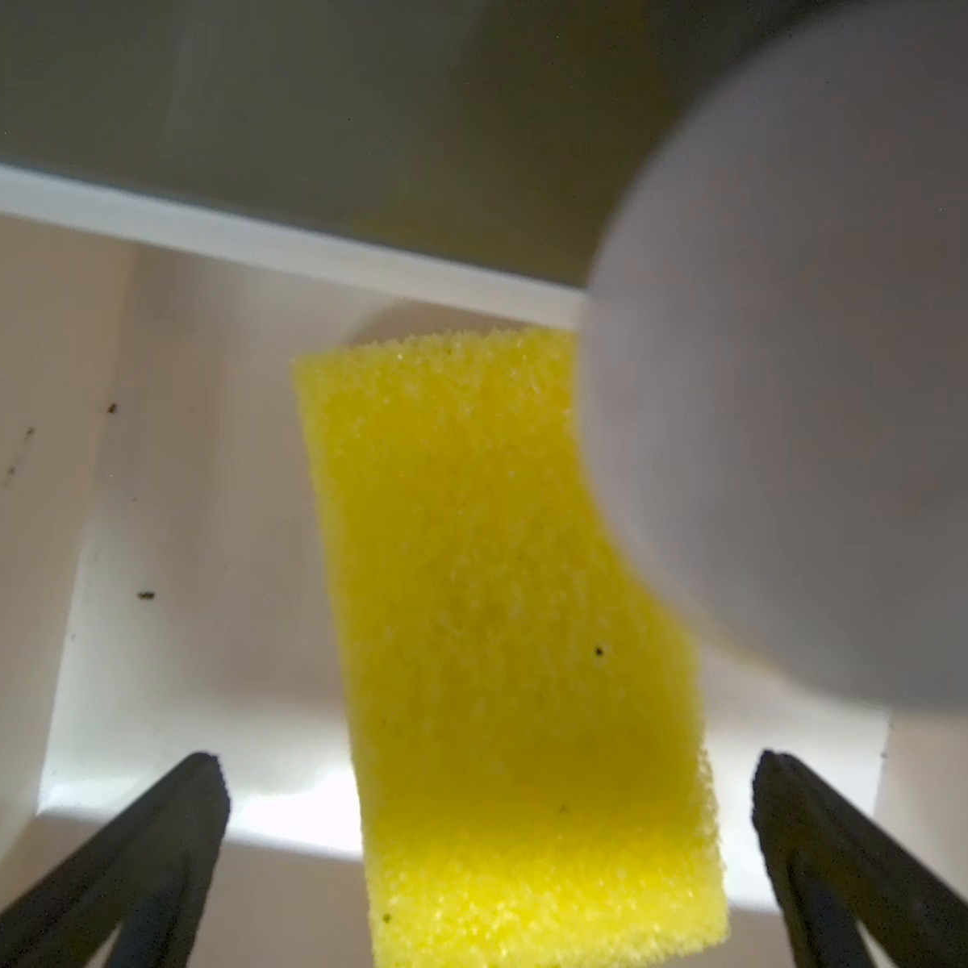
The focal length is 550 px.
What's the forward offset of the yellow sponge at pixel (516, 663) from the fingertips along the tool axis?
13 mm
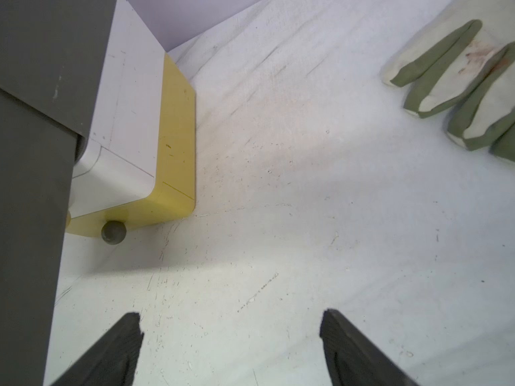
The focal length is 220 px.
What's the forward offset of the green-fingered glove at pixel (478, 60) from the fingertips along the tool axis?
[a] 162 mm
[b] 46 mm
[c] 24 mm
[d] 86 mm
a
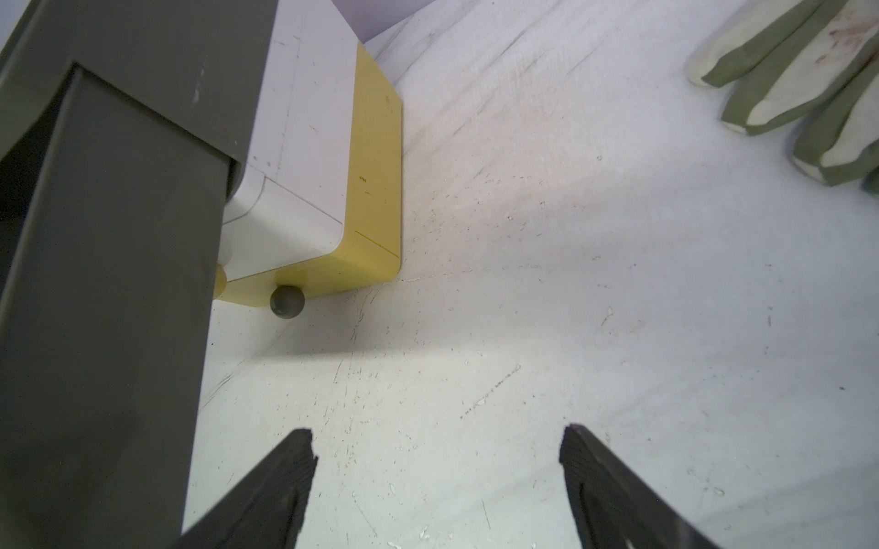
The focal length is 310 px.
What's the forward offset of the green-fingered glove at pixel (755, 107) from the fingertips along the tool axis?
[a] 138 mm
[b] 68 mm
a
